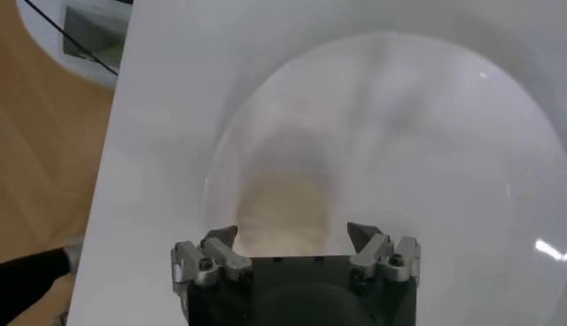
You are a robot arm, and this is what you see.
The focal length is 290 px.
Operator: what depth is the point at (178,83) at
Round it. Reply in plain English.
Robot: The camera is 27 centimeters from the point at (178,83).
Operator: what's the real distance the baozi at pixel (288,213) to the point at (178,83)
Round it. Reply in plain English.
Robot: Just about 16 centimeters.
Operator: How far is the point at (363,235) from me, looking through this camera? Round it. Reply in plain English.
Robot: Somewhere near 20 centimeters.
